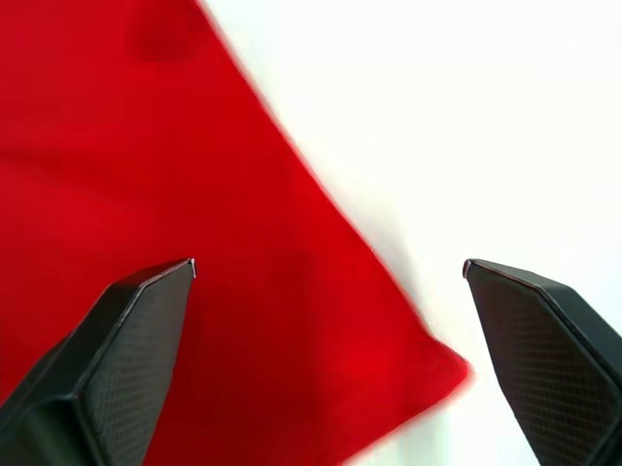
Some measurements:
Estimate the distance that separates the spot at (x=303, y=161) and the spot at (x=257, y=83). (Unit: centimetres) approximately 3.4 centimetres
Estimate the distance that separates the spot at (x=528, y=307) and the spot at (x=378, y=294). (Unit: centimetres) approximately 4.7 centimetres
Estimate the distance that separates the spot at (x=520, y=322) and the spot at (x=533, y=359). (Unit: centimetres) approximately 0.7 centimetres
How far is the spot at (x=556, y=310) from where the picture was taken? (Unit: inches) approximately 2.6 inches
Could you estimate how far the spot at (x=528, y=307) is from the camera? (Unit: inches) approximately 2.8 inches
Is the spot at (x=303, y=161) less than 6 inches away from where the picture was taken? yep
